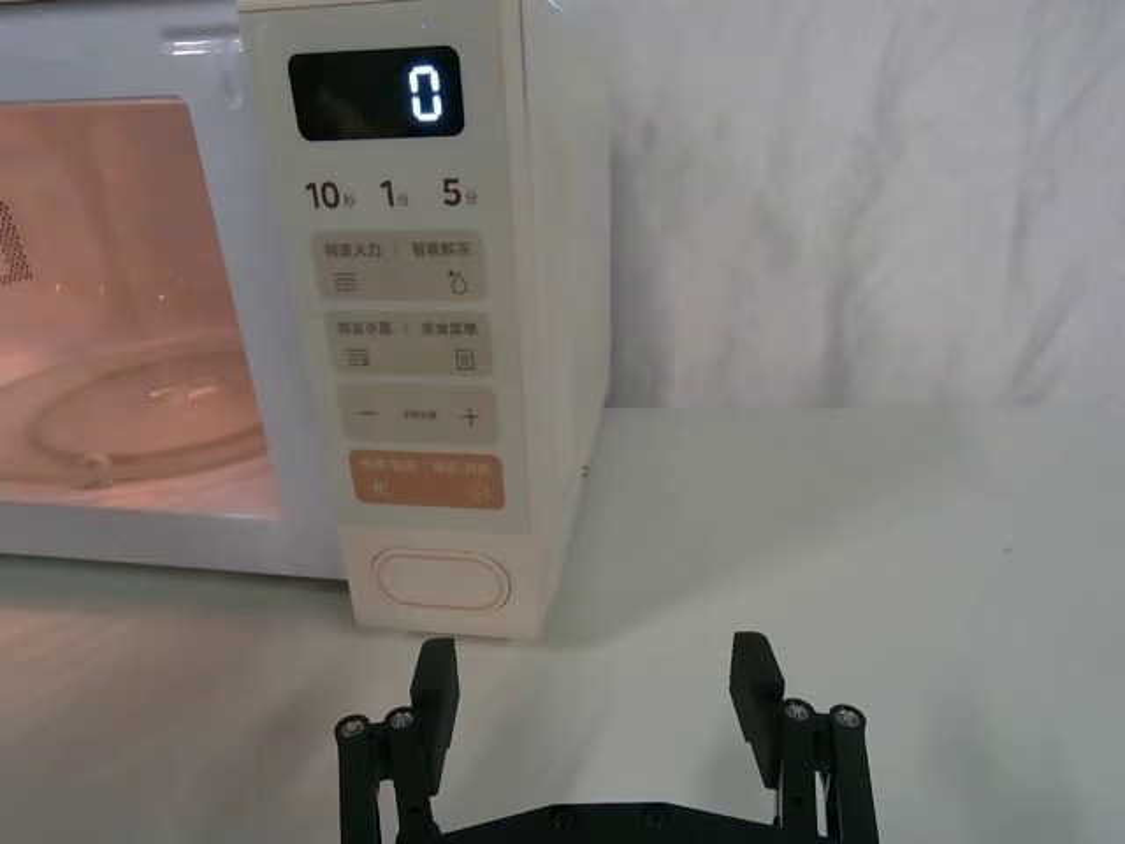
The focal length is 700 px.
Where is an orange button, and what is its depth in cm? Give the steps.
Position in the image: (428, 480)
Edge pixels: (353, 475), (504, 482)
Apparent size = sqrt((504 - 353)^2 + (482 - 475)^2) = 151 px
Actual size: about 5.8 cm
Distance = focal length * actual size / apparent size = 700 * 5.8 / 151 = 26.9 cm
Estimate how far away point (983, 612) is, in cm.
31.2
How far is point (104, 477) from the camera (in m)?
0.354
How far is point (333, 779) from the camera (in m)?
0.243
